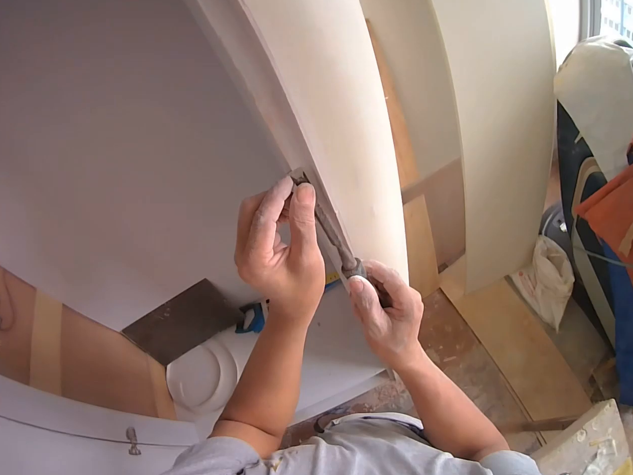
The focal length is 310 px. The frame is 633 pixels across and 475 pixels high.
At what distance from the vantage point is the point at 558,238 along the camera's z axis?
4.773 feet

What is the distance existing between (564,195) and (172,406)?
2089 mm

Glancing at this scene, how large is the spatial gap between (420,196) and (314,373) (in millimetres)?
850

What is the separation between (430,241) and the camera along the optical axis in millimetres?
1387

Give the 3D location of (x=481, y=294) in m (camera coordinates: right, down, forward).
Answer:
(0.936, 0.311, 1.551)

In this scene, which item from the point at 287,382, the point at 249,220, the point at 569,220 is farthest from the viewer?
the point at 569,220

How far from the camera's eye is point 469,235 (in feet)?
4.119

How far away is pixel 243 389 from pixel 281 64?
1.251ft

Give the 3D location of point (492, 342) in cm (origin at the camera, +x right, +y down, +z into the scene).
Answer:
(94.4, 54.1, 138.4)

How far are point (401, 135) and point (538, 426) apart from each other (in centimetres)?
153.2

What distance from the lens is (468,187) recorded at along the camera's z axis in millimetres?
1064

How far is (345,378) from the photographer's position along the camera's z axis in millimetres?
1271

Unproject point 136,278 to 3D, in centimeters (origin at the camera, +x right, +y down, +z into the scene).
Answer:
(-80.0, 18.3, 121.1)

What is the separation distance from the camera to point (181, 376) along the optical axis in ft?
4.240

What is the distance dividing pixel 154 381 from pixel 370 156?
1428 mm

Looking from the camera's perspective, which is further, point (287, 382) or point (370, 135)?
point (287, 382)

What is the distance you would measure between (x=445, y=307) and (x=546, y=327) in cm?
63.1

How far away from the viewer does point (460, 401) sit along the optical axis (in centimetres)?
36.7

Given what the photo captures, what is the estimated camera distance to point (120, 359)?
108.9cm

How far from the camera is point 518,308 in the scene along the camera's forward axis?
54.99 inches

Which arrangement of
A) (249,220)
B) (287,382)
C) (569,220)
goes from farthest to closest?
(569,220)
(287,382)
(249,220)
